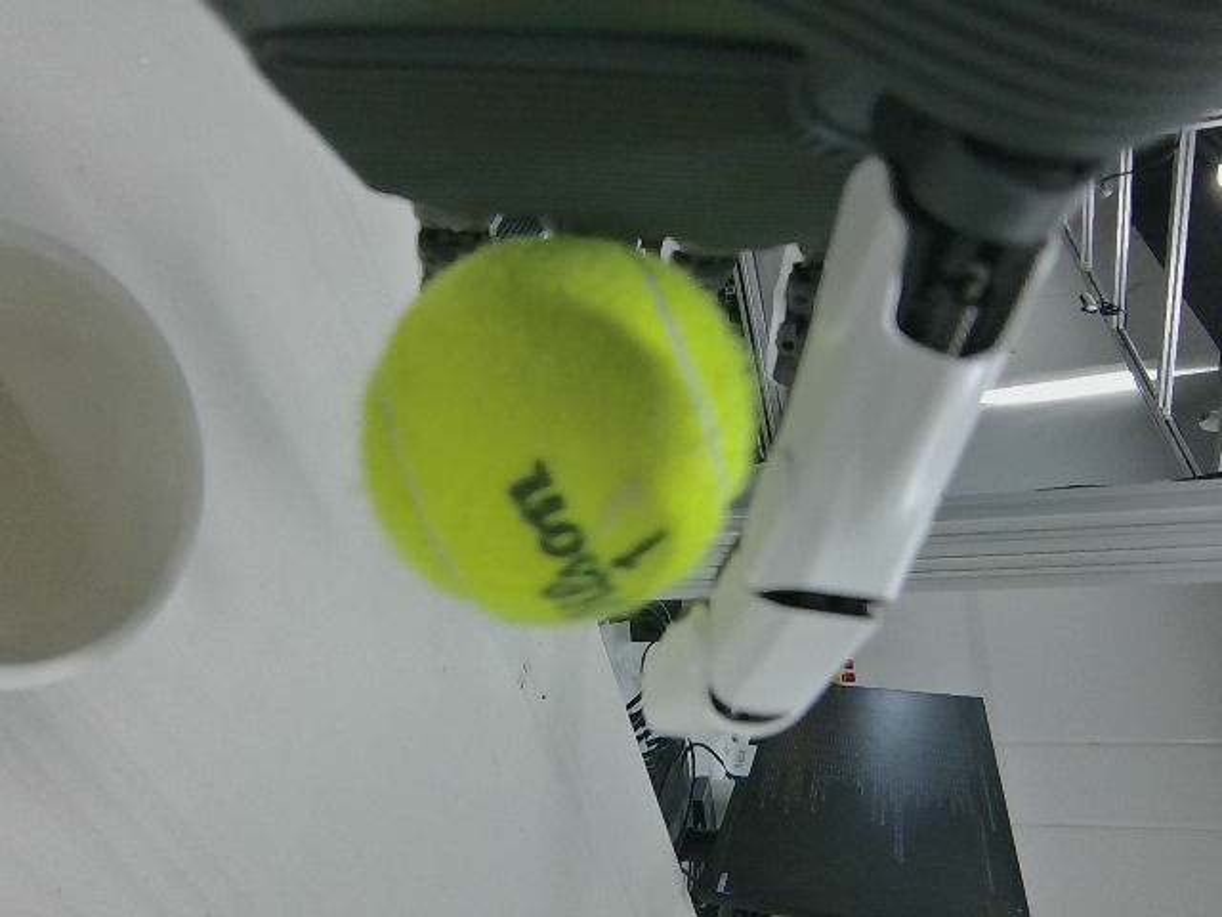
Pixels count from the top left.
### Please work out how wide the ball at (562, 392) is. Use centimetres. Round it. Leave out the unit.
5

